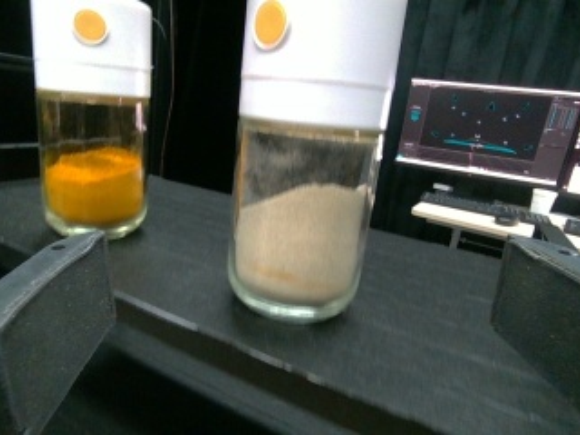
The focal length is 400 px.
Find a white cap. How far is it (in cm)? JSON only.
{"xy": [91, 33], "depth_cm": 18.4}
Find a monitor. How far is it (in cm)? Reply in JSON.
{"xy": [486, 131], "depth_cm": 159.4}
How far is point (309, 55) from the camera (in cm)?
13.4
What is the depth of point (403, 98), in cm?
170.9
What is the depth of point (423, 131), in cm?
167.7
